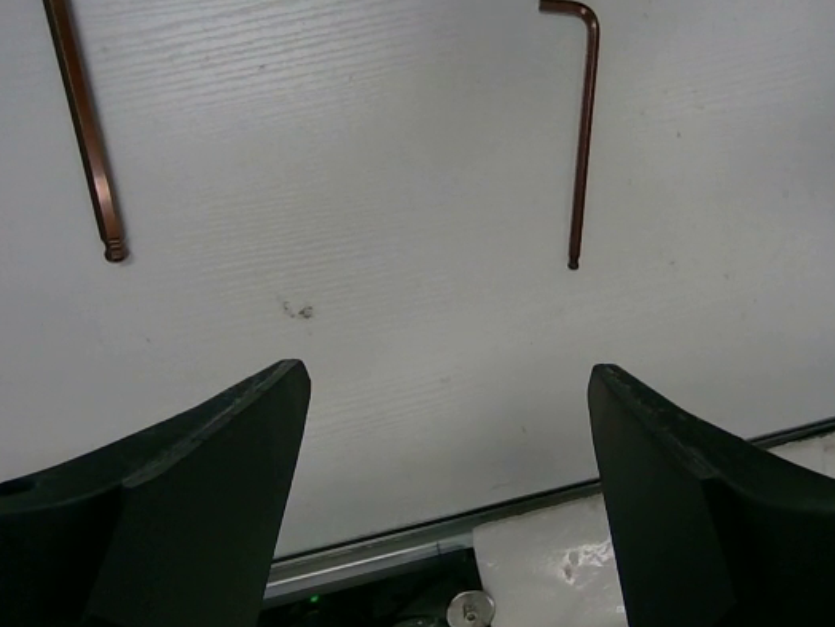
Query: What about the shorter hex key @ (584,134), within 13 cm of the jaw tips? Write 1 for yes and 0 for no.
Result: 0
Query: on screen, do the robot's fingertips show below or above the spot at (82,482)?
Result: Above
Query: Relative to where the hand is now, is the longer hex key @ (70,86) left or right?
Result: Left
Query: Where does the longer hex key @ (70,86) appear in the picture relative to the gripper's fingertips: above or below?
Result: Above
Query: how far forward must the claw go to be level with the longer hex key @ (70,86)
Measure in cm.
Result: About 19.3 cm
